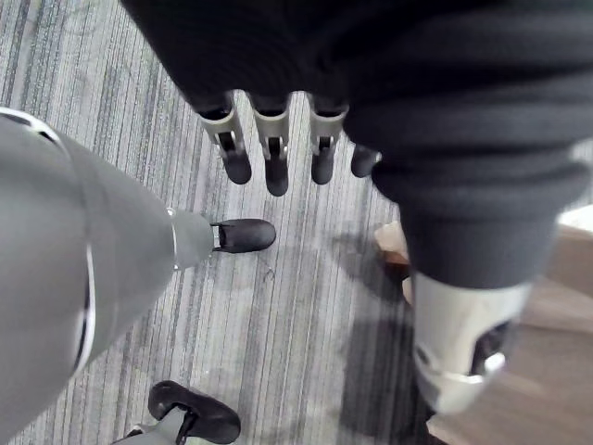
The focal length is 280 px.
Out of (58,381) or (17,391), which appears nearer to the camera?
(17,391)

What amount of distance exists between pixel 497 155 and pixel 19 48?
81.0 centimetres

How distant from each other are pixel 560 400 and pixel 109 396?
2.311 feet

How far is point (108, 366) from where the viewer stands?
21.25 inches

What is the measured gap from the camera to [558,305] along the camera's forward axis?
30.3 cm

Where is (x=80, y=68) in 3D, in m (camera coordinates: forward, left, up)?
(0.539, 0.435, 0.312)

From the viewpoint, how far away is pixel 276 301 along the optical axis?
1.991 feet

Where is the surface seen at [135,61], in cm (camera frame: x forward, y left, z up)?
(56.2, 34.0, 33.6)

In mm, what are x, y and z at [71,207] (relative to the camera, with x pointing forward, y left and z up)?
(121, 101, 10)

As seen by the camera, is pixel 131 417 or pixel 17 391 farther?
pixel 131 417

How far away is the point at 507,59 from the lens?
4.2cm

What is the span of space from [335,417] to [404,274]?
359mm

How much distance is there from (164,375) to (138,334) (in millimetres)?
96

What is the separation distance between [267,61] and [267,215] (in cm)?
54.1

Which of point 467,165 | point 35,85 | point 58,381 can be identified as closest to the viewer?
point 467,165

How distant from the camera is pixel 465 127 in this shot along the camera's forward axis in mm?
48

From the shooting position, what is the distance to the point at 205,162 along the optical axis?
58.1 cm

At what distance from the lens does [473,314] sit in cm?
6.7

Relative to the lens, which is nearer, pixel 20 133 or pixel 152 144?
pixel 20 133

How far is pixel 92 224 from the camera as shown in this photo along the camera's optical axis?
0.132m

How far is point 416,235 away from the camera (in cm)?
6.5

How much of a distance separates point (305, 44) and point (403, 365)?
75.5 cm

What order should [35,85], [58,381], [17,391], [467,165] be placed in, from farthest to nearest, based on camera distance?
[35,85] > [58,381] > [17,391] > [467,165]
